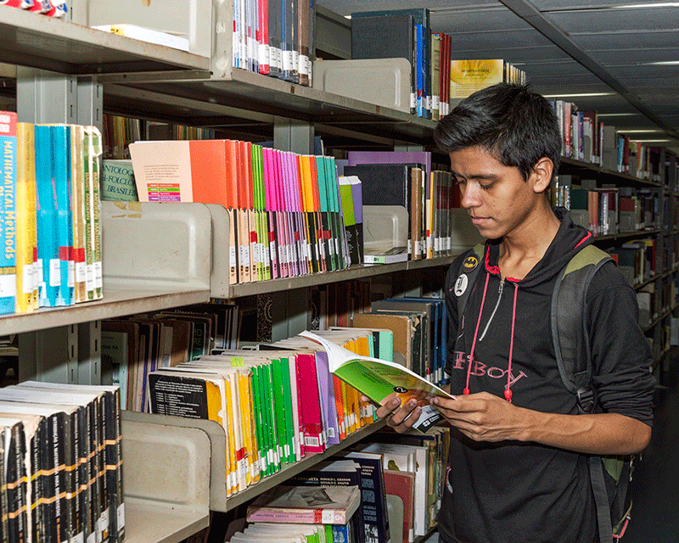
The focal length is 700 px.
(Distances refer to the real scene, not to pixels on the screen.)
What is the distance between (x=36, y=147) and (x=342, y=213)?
1.07 m

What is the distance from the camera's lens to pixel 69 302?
1116 mm

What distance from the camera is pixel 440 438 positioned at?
2.81m

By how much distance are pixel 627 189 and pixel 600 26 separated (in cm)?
281

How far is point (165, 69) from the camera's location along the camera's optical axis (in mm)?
1399

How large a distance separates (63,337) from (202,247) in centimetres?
36

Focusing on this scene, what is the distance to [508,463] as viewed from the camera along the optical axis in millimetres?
1637

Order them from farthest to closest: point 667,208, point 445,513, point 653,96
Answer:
point 667,208, point 653,96, point 445,513

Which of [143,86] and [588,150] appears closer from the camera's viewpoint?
[143,86]

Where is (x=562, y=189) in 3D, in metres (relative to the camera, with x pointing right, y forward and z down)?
(1.39, 4.39, -0.51)

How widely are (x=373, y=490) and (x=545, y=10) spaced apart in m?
2.84

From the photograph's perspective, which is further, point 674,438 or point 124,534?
point 674,438

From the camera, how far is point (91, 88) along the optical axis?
1444 millimetres

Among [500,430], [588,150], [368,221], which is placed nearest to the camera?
[500,430]

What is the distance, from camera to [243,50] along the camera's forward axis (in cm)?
160

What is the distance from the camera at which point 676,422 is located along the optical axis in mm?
5910

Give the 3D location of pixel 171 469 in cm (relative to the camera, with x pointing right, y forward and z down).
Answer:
(-34, 140, 39)

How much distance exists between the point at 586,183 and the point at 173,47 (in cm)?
570

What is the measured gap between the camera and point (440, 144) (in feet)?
5.50

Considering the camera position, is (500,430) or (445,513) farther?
(445,513)

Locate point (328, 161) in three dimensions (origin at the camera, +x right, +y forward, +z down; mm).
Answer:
(-30, 1958, -306)

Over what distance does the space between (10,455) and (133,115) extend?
5.46ft

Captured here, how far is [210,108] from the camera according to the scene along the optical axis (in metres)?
2.24
